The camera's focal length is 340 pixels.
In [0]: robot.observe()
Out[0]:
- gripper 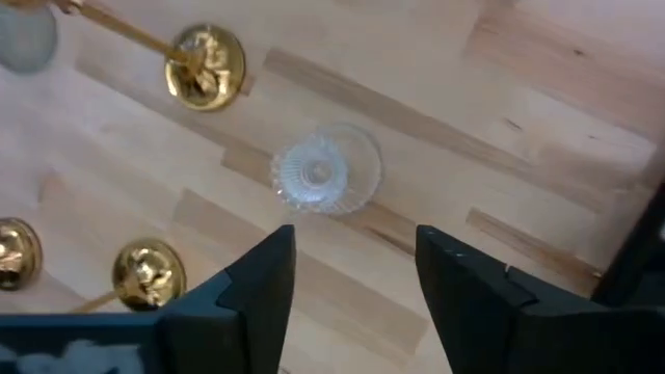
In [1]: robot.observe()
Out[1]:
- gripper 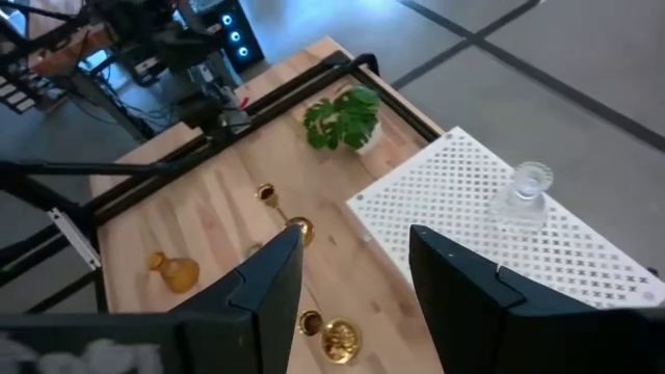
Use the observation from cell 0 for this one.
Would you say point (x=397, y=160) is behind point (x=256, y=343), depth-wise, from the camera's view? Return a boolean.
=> true
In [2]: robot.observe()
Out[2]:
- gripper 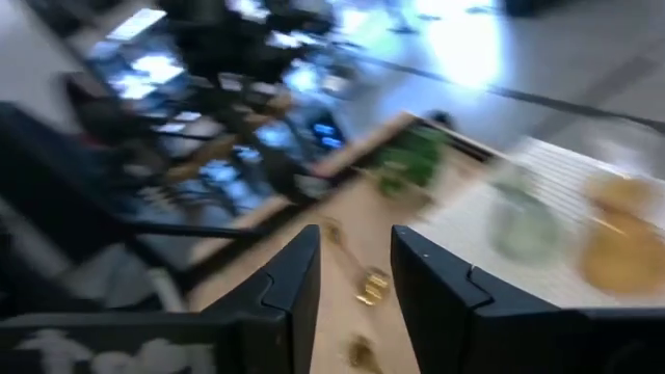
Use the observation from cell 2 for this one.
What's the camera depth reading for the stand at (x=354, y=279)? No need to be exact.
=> 61 centimetres
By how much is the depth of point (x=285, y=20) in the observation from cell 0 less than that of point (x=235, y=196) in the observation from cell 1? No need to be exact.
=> 49 centimetres
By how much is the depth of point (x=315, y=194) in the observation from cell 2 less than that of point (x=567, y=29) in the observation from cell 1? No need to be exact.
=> 105 centimetres
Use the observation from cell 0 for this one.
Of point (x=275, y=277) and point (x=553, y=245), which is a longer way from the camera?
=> point (x=553, y=245)
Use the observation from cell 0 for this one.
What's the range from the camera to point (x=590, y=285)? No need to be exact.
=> 22 centimetres
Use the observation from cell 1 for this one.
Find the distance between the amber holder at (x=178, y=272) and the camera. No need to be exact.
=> 63 centimetres
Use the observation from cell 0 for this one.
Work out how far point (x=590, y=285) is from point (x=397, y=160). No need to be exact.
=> 15 centimetres
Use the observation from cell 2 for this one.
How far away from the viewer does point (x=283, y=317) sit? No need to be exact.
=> 6 centimetres
